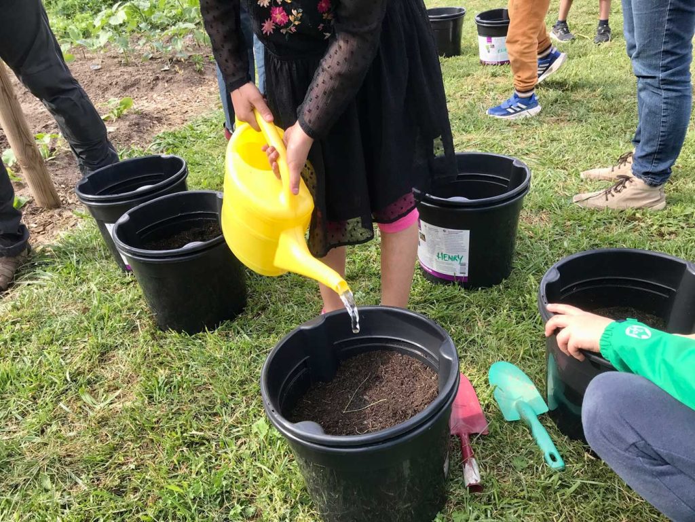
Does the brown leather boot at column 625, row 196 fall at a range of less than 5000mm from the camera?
Yes.
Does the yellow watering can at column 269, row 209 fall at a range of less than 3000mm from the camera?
Yes.
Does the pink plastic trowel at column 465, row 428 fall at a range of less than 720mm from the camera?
No.
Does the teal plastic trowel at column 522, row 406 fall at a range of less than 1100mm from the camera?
No.
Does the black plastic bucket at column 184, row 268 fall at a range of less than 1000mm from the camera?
No.
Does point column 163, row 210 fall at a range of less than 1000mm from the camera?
No.
